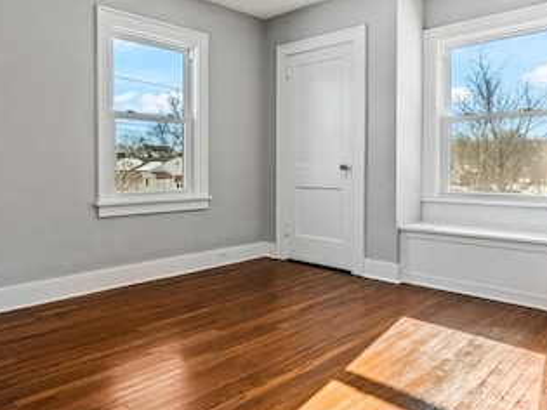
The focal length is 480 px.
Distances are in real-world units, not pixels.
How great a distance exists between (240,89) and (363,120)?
4.37 feet

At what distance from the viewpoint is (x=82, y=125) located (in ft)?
11.5

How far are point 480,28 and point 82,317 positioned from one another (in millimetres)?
3896

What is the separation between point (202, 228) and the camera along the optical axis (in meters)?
4.59

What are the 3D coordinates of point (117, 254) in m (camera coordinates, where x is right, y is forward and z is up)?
(-1.30, 3.83, -0.40)

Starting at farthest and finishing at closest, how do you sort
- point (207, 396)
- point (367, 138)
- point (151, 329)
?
point (367, 138) → point (151, 329) → point (207, 396)

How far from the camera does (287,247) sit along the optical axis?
5164 mm

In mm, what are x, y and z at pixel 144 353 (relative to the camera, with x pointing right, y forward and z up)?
(-709, 2572, -797)

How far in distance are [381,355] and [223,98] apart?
2984 millimetres

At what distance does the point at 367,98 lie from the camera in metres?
4.41

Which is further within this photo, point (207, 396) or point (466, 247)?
point (466, 247)

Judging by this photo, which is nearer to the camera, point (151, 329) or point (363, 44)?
point (151, 329)

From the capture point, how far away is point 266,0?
4.55 meters

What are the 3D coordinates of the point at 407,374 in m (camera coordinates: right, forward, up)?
(0.62, 2.48, -0.81)

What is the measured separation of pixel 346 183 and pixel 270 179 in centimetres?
94

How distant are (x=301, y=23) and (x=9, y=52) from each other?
9.50 feet

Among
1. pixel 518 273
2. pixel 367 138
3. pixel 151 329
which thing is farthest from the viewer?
pixel 367 138

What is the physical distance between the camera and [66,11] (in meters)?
3.34

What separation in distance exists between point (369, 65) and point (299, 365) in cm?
288

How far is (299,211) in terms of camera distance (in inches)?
198

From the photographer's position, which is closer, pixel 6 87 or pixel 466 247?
pixel 6 87

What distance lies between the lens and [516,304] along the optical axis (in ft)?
12.3

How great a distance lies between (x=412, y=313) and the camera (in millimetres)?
3452
